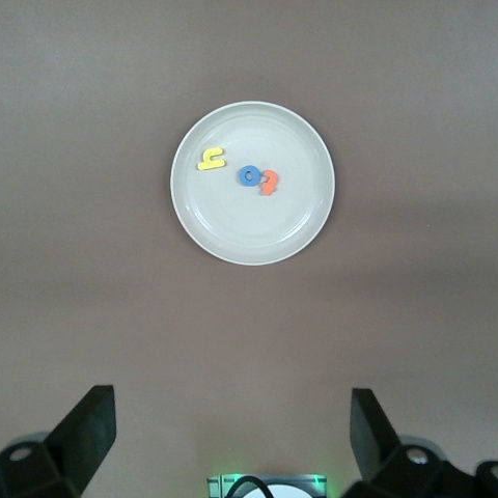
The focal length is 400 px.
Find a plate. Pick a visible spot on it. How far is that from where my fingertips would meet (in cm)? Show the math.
Where the fingertips would meet: pixel (236, 396), depth ≈ 16.4 cm
Plate: pixel (243, 225), depth ≈ 51.8 cm
Forward = object depth − fingertip depth = 51.8 − 16.4 = 35.4 cm
Right of the fingertips ≈ -1.5 cm
Down from the fingertips ≈ -9.2 cm
Total distance = √(forward² + right² + down²) = √(35.4² + (-1.5)² + (-9.2)²) = 36.6 cm
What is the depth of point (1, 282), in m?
0.552
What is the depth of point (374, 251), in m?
0.535
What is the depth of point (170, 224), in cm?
52.5
